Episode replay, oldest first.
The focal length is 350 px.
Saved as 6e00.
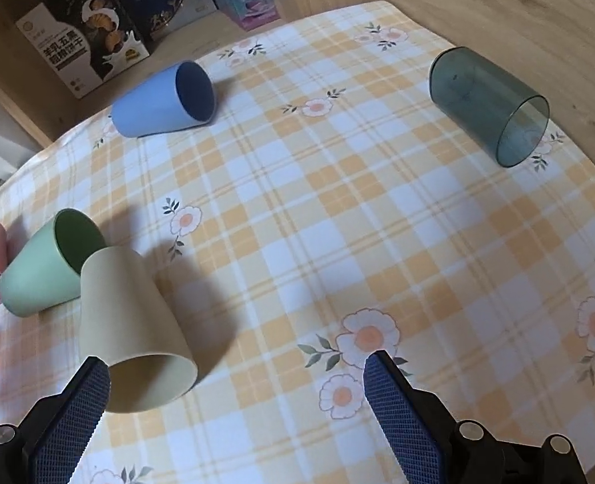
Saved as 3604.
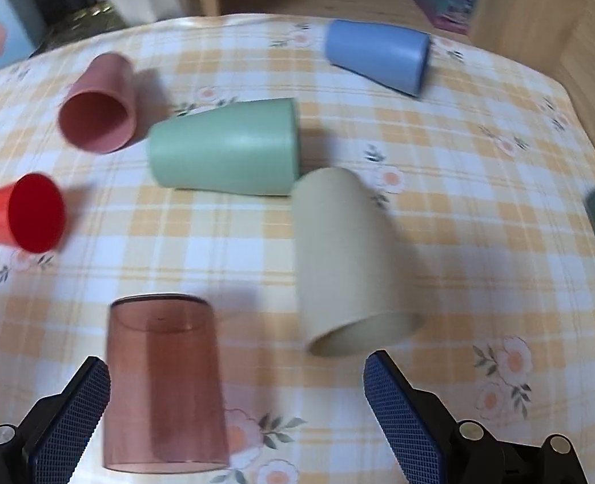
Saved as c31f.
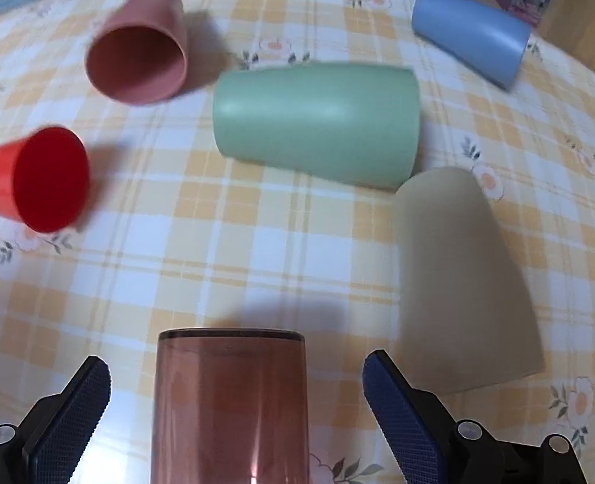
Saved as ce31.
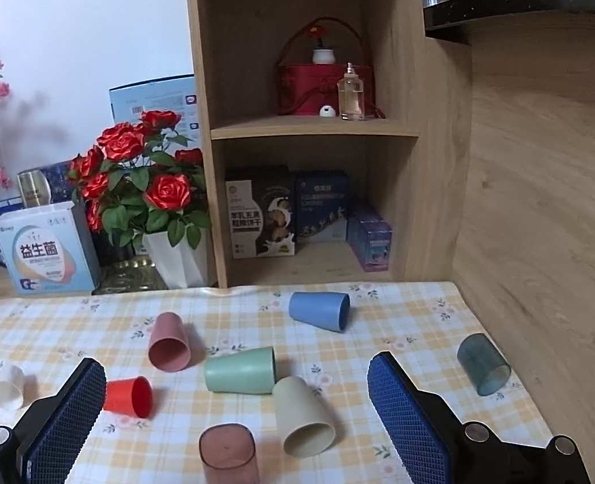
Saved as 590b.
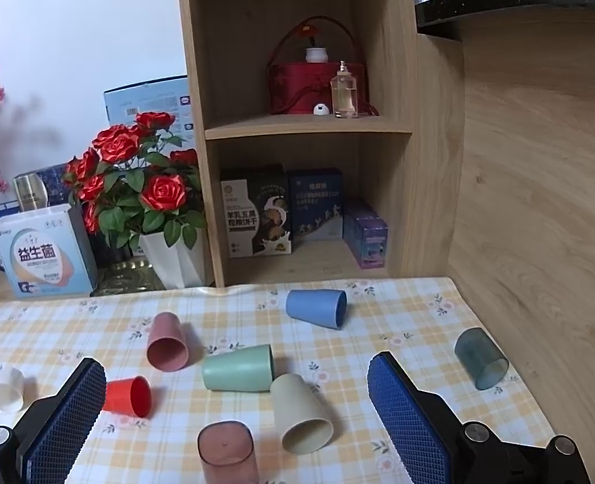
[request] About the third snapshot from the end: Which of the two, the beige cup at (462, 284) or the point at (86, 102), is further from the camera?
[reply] I think the point at (86, 102).
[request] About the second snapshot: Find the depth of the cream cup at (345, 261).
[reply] Estimated at 18.1 cm.
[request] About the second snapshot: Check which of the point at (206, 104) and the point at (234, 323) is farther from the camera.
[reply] Farther: the point at (206, 104)
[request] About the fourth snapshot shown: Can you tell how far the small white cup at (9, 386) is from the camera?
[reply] About 40.2 cm from the camera.
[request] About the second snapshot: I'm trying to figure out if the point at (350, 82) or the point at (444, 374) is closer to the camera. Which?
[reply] Going with the point at (444, 374).
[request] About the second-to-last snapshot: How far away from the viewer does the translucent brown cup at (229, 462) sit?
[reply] That's 31.1 cm.
